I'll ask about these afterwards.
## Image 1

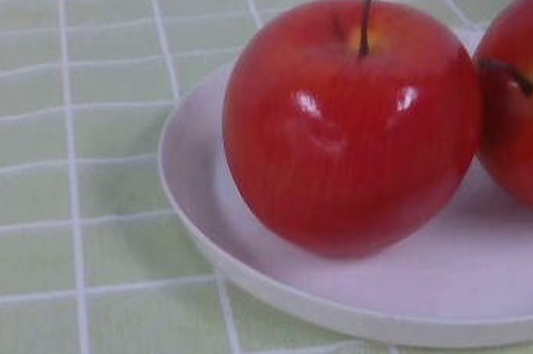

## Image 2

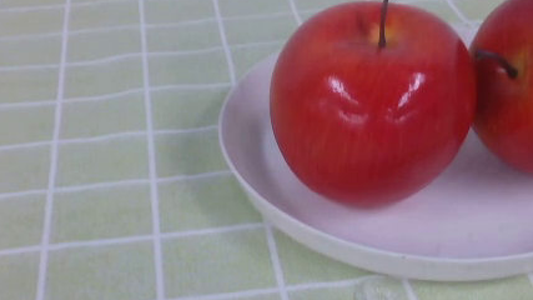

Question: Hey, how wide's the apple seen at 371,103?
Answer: 7.8 centimetres

